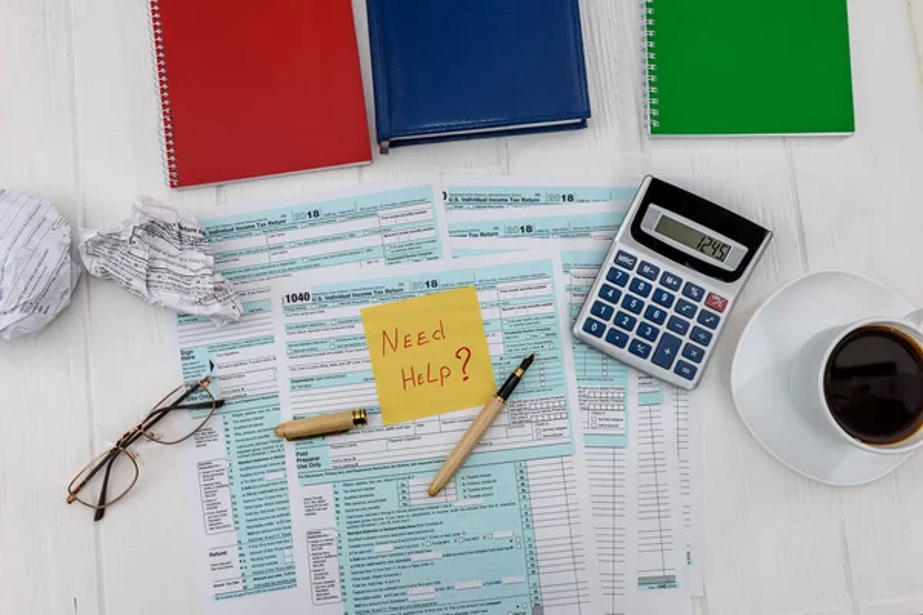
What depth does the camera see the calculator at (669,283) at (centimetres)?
approximately 73.8cm
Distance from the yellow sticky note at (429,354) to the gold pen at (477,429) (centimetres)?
approximately 6.2cm
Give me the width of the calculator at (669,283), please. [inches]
approximately 3.6in
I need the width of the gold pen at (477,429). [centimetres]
approximately 1.1cm
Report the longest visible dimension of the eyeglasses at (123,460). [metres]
approximately 0.126m
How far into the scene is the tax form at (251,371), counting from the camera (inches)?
approximately 29.5in
